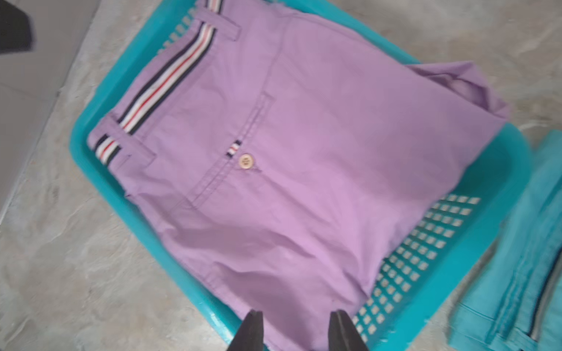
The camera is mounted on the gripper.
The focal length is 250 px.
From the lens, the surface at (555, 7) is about 26.2 cm away.
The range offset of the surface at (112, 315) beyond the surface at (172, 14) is 8.8 cm.
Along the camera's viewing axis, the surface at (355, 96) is 22.4 cm out.
